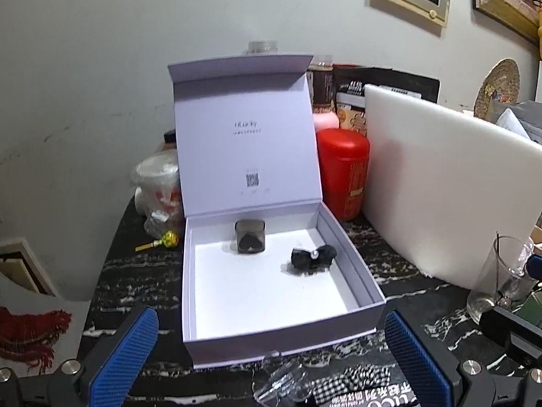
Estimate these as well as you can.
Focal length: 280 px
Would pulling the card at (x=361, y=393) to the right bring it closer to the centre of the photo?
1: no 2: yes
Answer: 1: no
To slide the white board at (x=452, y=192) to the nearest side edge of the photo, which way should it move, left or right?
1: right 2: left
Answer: 1: right
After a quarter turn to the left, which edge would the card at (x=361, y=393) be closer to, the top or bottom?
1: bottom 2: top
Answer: 2: top
